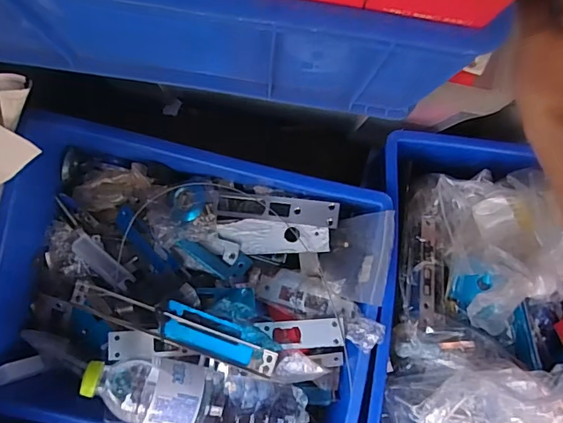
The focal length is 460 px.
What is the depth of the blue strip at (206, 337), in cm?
50.4
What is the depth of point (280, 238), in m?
0.53
